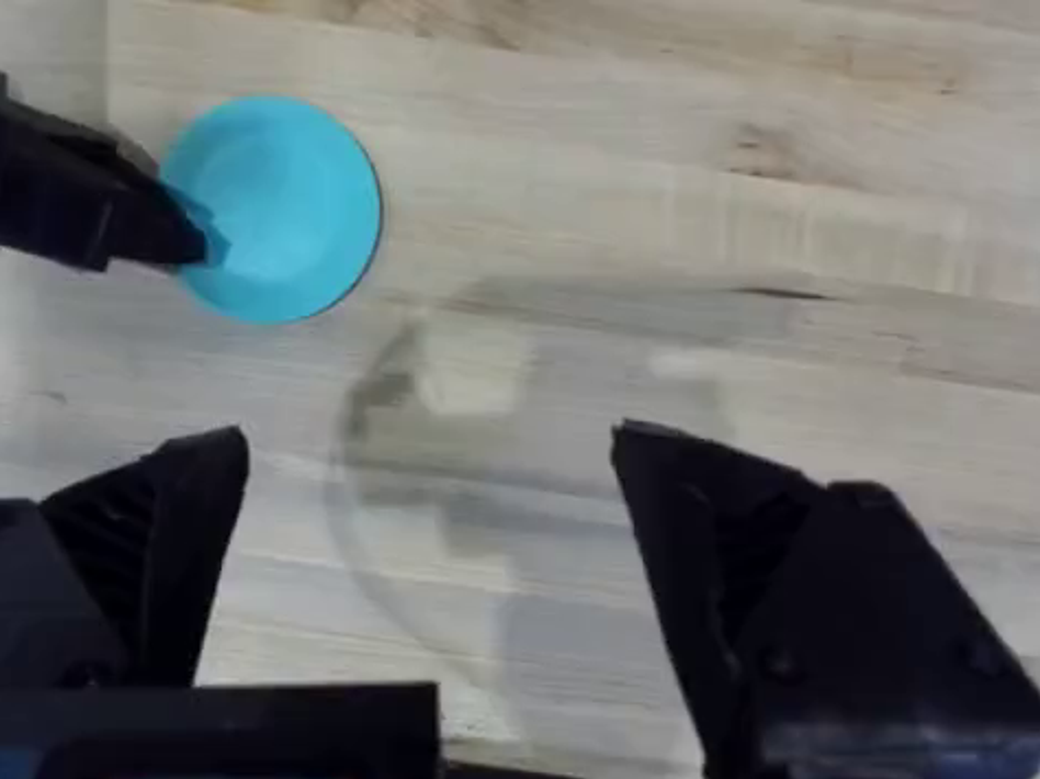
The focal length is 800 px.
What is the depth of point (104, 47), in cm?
41.2
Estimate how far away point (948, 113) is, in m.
0.414
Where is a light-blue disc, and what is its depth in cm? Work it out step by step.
Pixel: (266, 167)
Endpoints: (253, 98), (296, 318)
Size in pixels = √((296 − 253)² + (318 − 98)²) = 224 px
Physical size ≈ 11.3 cm
Depth = focal length × physical size / size in pixels = 800 × 11.3 / 224 = 40.4 cm
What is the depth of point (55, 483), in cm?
42.9
